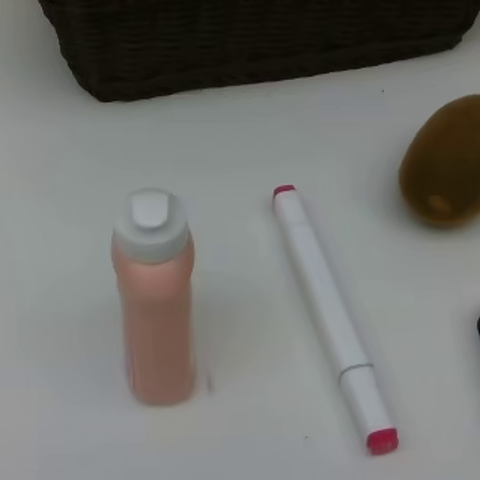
[INFO] depth of the bottle (metres): 0.373
[INFO] the bottle width (real) (metres): 0.030
